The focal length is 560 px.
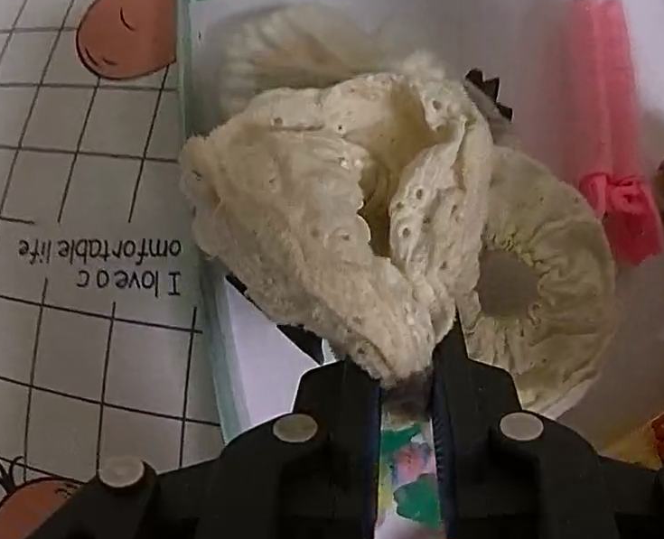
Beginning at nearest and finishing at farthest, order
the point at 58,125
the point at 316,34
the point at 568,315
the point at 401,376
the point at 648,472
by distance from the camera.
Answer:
the point at 648,472 → the point at 401,376 → the point at 568,315 → the point at 316,34 → the point at 58,125

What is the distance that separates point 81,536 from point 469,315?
0.278 feet

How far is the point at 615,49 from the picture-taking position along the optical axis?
17.1cm

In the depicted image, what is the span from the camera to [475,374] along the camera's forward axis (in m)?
0.096

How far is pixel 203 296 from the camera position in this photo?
17.2 centimetres

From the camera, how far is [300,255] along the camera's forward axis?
4.04 inches

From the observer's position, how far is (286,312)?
0.112m

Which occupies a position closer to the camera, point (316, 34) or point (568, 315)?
point (568, 315)

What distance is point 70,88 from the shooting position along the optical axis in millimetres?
199

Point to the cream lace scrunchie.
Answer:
(345, 210)

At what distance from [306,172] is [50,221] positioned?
126 millimetres

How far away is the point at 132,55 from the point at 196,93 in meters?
0.049

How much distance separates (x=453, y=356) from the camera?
101mm

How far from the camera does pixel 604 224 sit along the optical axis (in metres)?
0.160

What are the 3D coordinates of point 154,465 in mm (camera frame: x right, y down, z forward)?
(-58, 65, 166)

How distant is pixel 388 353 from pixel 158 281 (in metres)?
0.105

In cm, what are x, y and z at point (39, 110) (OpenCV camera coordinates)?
(-12.1, -5.9, 19.7)
